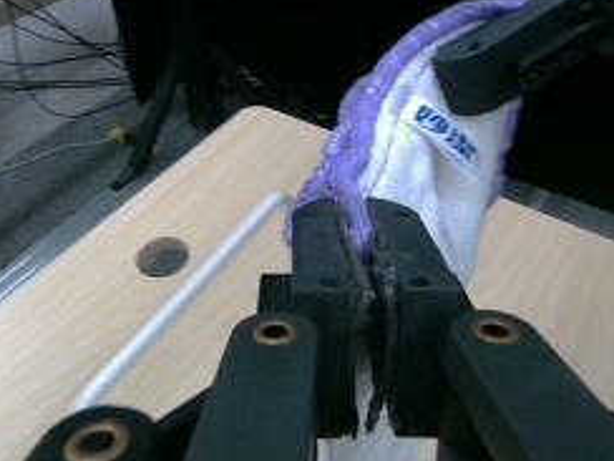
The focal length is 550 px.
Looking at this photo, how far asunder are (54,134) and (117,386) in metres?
1.457

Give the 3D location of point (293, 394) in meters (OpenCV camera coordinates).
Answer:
(-0.001, 0.017, 0.059)

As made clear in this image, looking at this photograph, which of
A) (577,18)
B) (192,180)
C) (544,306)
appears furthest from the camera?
(192,180)

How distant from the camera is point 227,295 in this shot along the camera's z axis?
48.3 centimetres

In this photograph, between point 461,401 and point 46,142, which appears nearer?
point 461,401

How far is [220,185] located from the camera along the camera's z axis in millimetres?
581

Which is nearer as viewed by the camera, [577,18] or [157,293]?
[577,18]

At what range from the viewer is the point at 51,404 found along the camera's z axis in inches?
16.48

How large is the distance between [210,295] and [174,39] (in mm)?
1135

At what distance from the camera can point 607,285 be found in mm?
485

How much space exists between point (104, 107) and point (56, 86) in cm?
23.6

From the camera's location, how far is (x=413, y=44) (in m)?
0.152

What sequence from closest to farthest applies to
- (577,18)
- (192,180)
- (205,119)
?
(577,18) < (192,180) < (205,119)

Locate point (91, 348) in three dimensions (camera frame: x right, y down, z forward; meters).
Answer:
(-0.176, 0.096, 0.450)

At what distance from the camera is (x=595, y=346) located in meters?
0.445

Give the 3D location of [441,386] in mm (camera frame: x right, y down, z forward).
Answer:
(18, 21, 75)

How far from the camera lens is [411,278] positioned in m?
0.077

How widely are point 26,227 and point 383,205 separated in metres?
1.502

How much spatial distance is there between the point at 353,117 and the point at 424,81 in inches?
0.90

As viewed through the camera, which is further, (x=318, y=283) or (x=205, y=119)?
(x=205, y=119)

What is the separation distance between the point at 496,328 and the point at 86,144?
1.733 meters

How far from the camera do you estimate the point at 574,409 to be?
0.179ft

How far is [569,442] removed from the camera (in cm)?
5.1
